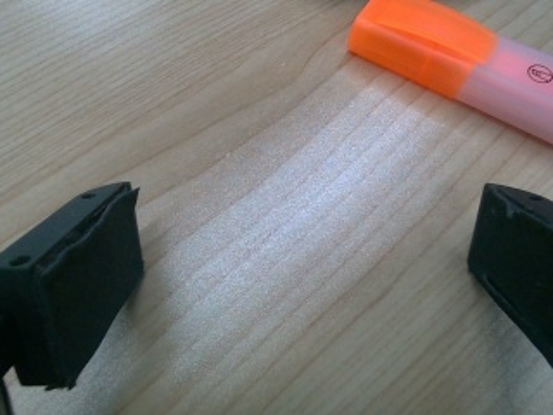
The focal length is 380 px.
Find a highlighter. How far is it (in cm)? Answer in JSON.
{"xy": [512, 85], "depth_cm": 10.8}
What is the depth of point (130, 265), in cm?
8.4
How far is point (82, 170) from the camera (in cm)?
10.9
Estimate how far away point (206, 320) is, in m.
0.09
